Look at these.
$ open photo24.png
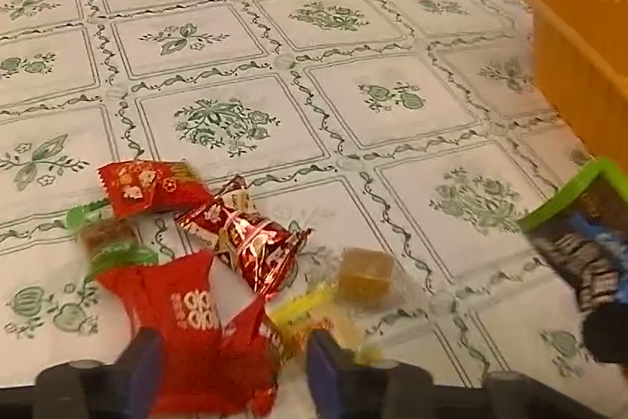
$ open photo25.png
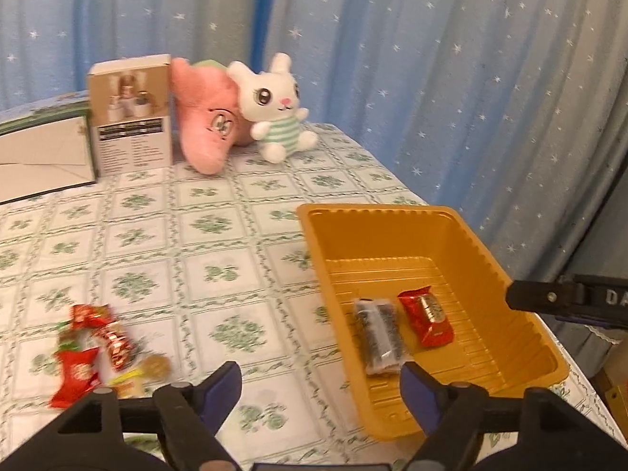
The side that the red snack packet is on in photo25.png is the right.
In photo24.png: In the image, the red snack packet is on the left.
